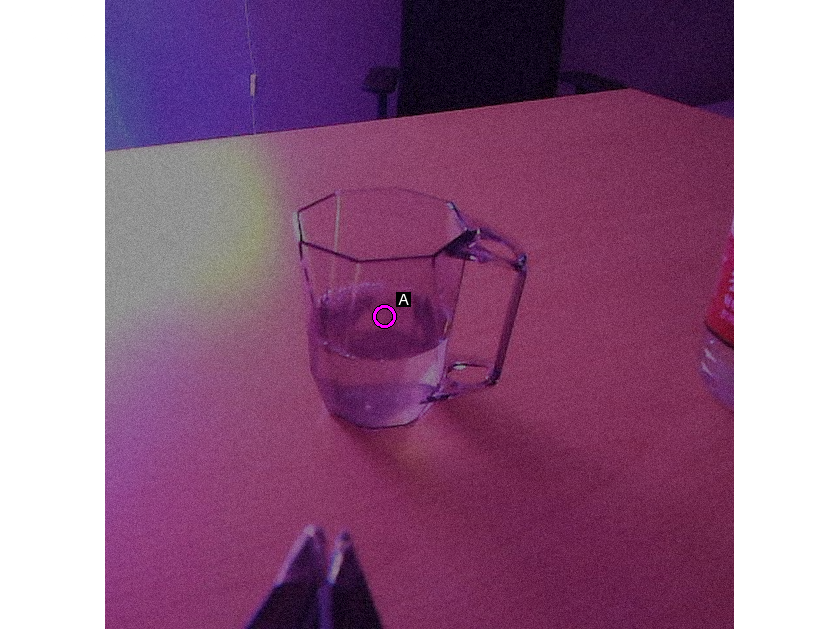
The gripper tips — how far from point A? 17 cm
